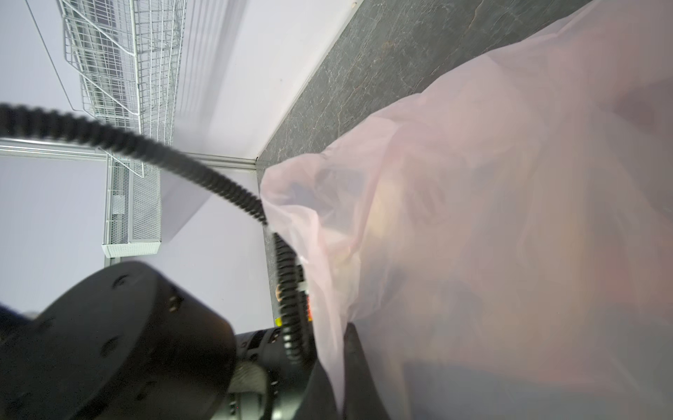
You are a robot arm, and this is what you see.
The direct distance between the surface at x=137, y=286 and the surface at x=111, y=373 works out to 3.4 centimeters.
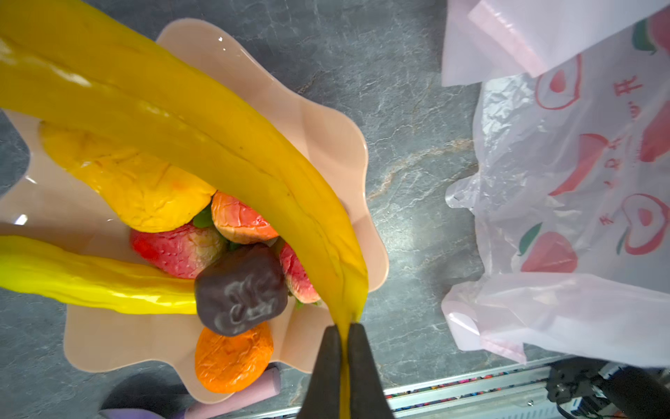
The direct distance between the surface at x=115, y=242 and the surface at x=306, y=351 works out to 17.5 centimeters.
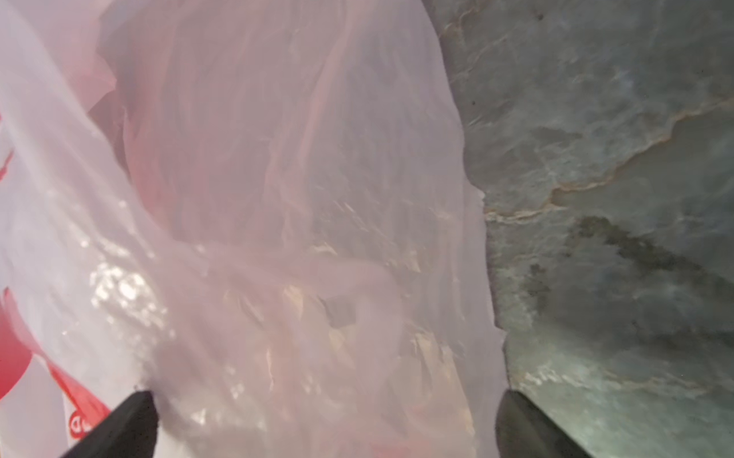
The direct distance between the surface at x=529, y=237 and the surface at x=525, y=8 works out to 6.0 centimeters.
